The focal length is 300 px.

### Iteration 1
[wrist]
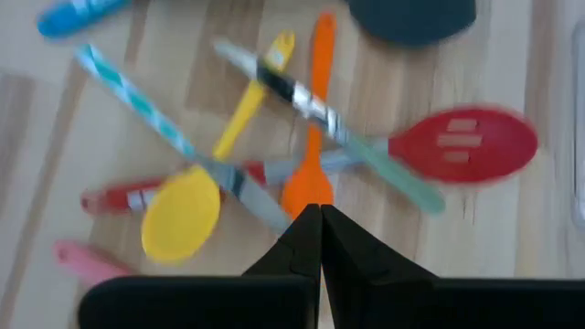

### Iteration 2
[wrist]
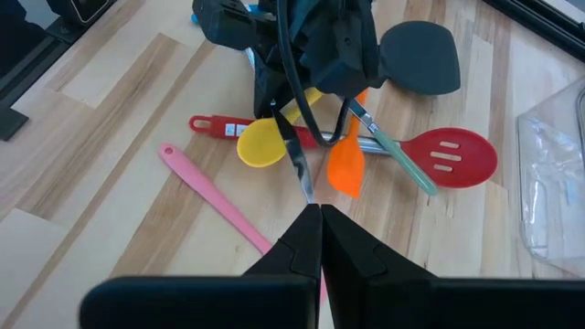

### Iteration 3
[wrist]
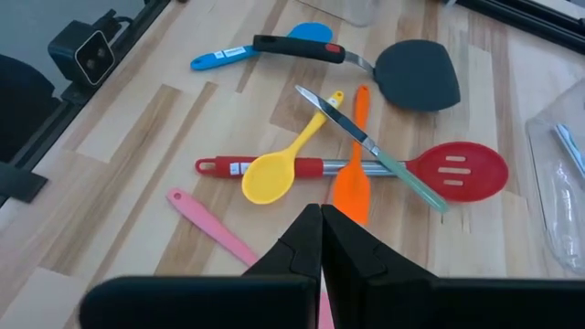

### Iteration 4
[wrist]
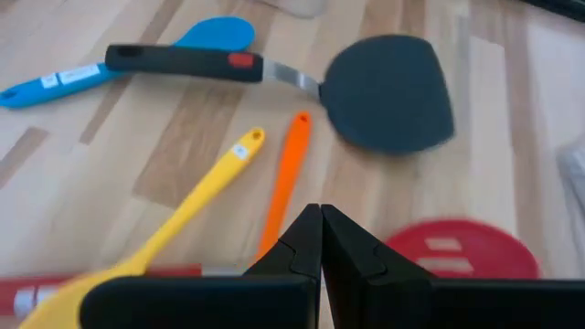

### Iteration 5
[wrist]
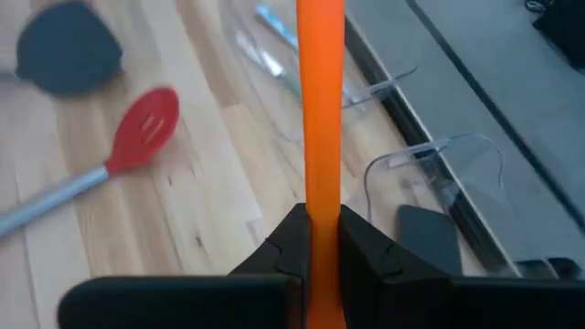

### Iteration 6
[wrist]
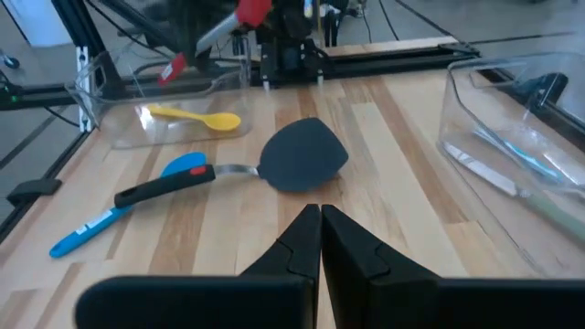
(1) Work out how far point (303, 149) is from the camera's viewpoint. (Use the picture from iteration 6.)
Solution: Around 39.6 cm.
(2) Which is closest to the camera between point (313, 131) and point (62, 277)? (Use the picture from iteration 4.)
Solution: Closer: point (62, 277)
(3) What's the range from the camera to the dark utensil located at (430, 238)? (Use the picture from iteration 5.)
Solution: The camera is 36.5 cm from the dark utensil located at (430, 238).
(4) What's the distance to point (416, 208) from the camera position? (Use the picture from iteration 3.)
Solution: It's about 34.4 cm away.
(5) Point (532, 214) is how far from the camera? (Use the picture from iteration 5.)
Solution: Roughly 158.2 cm.
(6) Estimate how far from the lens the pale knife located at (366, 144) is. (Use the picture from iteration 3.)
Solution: 33.8 cm or so.
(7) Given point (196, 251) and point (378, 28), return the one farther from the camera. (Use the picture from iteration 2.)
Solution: It would be point (378, 28).
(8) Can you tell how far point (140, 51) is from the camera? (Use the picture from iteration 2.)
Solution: About 30.7 cm.
